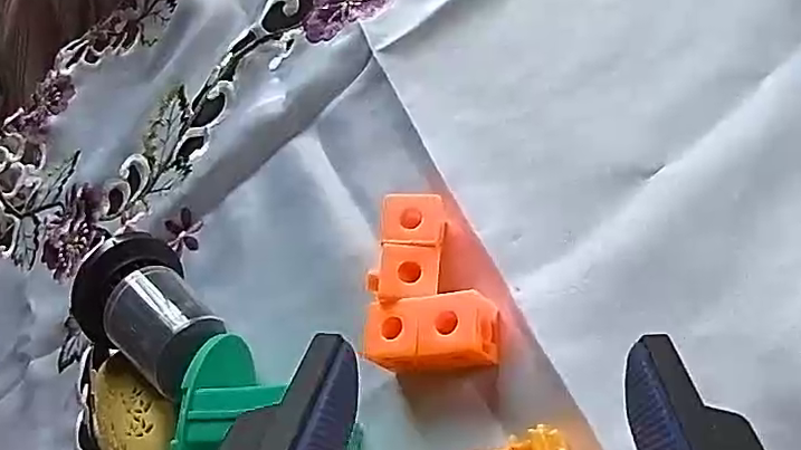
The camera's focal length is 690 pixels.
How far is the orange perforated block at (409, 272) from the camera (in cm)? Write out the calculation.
Actual size ≈ 2.3 cm
Endpoints: (371, 271), (439, 273)
Size in pixels = √((439 − 371)² + (273 − 271)²) = 68 px
Distance from the camera = focal length × actual size / size in pixels = 690 × 2.3 / 68 = 23.3 cm
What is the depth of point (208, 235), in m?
0.313
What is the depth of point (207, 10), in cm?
41.1
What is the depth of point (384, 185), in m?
0.275
